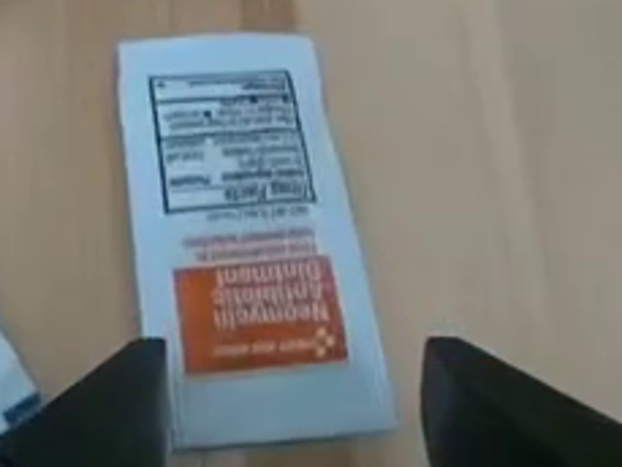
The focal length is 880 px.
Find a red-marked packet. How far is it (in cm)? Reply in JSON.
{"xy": [253, 291], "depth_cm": 11.9}
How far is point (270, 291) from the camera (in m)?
0.119
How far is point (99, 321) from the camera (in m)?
0.115
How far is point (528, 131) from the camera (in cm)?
13.6
